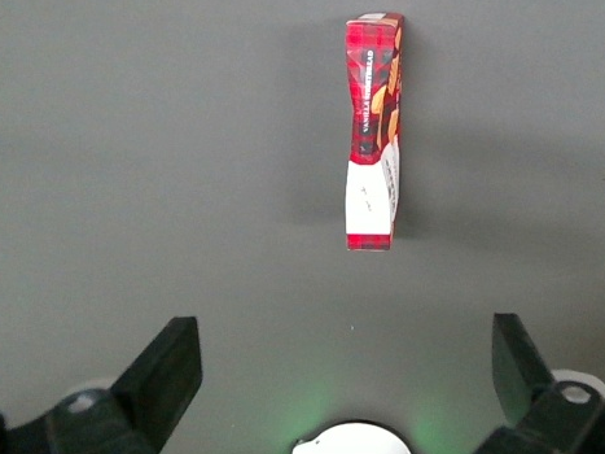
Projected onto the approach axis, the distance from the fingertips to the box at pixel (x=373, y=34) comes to 10.5 inches.
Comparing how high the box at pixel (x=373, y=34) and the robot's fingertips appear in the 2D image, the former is higher.
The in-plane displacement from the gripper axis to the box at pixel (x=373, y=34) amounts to 0.4 inches right and 4.3 inches up.
